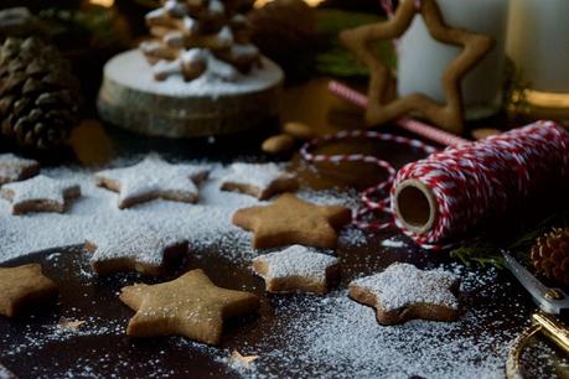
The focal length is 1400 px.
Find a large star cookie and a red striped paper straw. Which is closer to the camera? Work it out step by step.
Large star cookie: at (185, 307), depth: about 68.9 cm
Red striped paper straw: at (401, 121), depth: about 92.2 cm
Comparison: 68.9 < 92.2
Answer: large star cookie
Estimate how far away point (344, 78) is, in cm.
100.5
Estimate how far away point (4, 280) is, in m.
0.709
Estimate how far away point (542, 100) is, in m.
0.921
